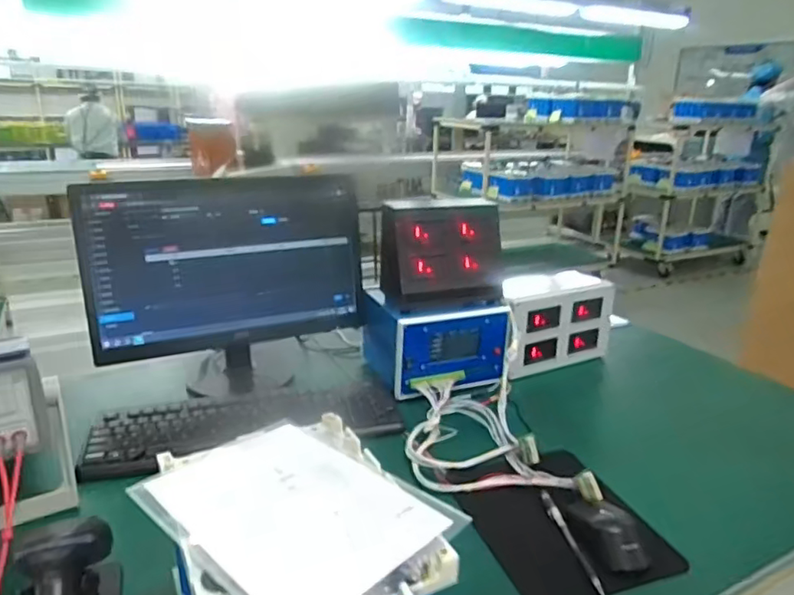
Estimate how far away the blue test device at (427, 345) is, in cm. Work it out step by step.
Opposite edges: (363, 337), (510, 337)
Physical size ≈ 25.7 cm
Size in the image = 510 − 363 = 147 px
Focal length ≈ 580 px
Distance = focal length × physical size / size in the image = 580 × 25.7 / 147 = 101.4 cm
